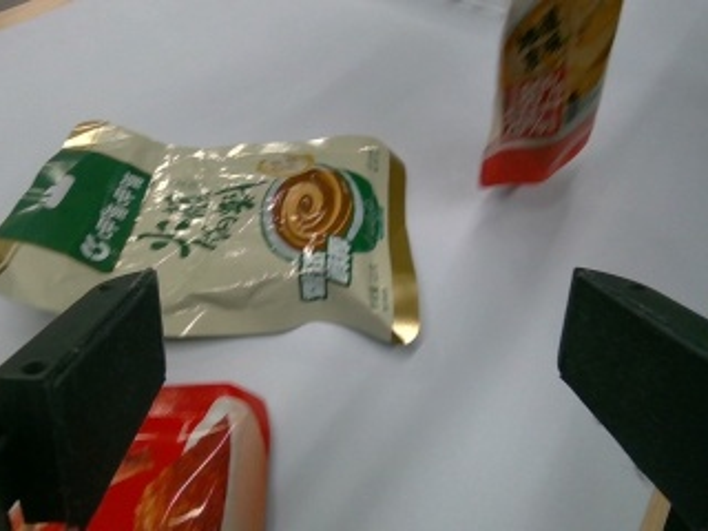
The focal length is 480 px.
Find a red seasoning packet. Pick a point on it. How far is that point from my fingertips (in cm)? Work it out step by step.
Where the fingertips would meet: pixel (353, 293), depth: about 11.2 cm
Red seasoning packet: pixel (558, 29), depth: about 17.7 cm
Ahead = object depth - fingertip depth = 17.7 - 11.2 = 6.5 cm
Right of the fingertips: about 8.3 cm
Down from the fingertips: about -9.4 cm
Total distance = sqrt(ahead^2 + right^2 + down^2) = sqrt(6.5^2 + 8.3^2 + (-9.4)^2) = 14.1 cm
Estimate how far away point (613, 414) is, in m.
0.082
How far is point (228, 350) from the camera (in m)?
0.190
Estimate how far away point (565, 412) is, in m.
0.170
